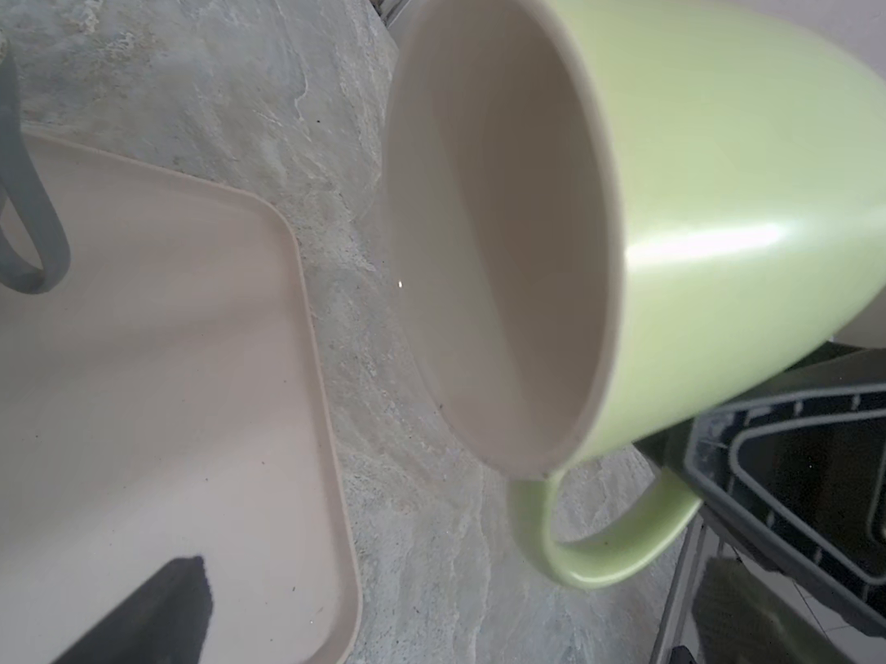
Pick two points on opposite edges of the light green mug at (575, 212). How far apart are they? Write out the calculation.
Physical size: about 8.6 cm
Endpoints: (397, 66), (772, 374)
Apparent size = sqrt((772 - 397)^2 + (374 - 66)^2) = 485 px
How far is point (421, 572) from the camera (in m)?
0.34
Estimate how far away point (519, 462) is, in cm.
9.1
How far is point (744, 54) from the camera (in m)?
0.09
